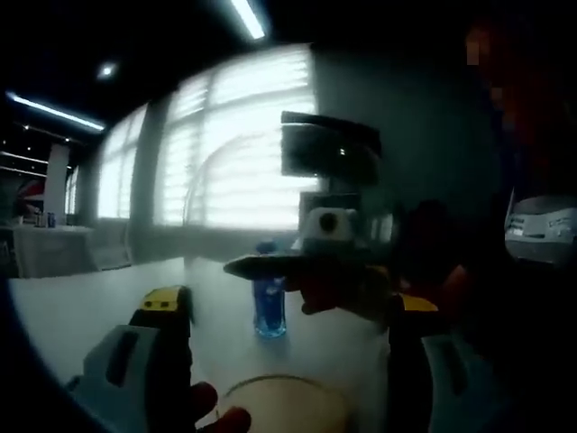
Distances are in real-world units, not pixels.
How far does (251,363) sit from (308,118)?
1029 millimetres

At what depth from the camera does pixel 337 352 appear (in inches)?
11.27

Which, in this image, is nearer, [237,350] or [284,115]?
[237,350]

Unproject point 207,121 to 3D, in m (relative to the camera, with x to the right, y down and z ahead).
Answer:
(-0.791, -0.827, 1.512)

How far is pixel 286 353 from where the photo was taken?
29.2 centimetres

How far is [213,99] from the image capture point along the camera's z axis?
5.025ft

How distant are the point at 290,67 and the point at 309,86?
1.088ft

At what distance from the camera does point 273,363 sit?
0.842ft

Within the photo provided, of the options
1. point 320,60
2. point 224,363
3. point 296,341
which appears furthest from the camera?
point 320,60

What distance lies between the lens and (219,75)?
5.120 feet

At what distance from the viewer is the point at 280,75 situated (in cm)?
138.1

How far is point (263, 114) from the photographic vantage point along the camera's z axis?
1.378 meters

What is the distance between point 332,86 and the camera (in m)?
1.249

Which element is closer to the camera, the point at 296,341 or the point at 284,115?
the point at 296,341

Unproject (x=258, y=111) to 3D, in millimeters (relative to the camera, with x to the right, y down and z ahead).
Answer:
(-283, -805, 1392)

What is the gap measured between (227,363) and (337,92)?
5.254ft

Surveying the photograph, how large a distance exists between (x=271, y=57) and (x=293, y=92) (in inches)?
23.63
